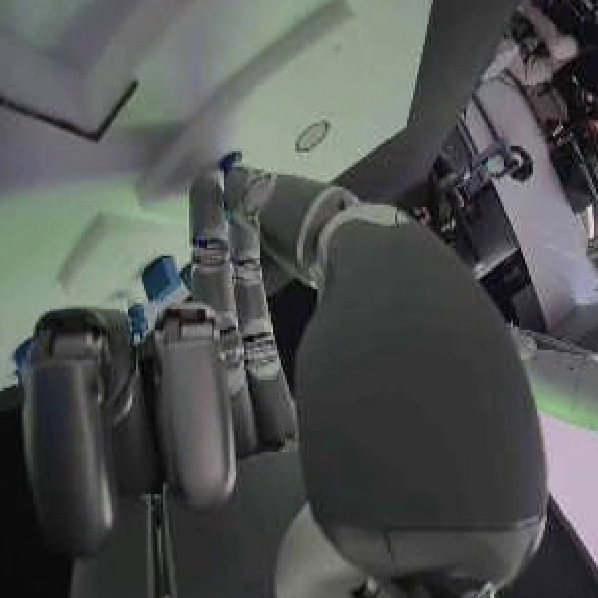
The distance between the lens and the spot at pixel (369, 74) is 12.8 centimeters.
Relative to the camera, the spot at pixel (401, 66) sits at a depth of 13.8 centimeters.
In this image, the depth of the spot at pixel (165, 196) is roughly 12.3 centimeters.
